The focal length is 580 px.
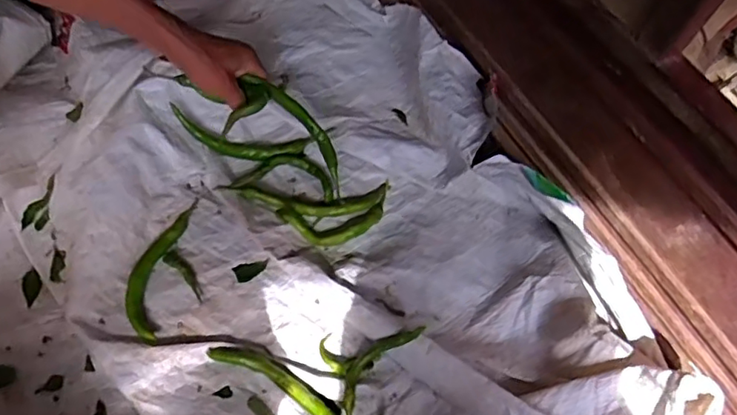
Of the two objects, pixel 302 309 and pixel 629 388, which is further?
pixel 302 309

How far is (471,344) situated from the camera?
68.6 centimetres

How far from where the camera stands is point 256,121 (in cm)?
81.2

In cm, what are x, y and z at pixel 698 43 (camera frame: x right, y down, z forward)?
(47.7, -23.7, 84.1)

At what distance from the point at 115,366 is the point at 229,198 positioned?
23.7cm

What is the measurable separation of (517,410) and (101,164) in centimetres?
55.8

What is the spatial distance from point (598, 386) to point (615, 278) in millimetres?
128

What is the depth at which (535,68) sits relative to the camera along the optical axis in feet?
2.345

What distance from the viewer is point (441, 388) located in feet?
2.132

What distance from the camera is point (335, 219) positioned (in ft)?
2.531

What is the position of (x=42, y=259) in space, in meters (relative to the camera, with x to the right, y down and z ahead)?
(-0.388, 0.061, 0.693)

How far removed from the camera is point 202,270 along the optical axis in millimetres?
713

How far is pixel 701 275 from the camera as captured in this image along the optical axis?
0.621m

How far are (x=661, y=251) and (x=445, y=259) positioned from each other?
0.247 metres

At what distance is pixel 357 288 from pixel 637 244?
1.096 ft

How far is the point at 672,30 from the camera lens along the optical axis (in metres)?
0.515

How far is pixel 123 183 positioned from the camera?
712mm

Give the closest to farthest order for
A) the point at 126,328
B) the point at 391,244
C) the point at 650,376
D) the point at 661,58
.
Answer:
the point at 661,58 → the point at 650,376 → the point at 126,328 → the point at 391,244

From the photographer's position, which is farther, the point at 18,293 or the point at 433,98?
the point at 433,98

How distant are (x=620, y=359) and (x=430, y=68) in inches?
17.47

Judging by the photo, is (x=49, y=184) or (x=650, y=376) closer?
(x=650, y=376)

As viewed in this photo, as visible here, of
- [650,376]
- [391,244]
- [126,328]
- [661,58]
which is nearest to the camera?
[661,58]

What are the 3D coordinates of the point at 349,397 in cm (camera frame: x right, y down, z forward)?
(-2.1, 21.1, 64.5)
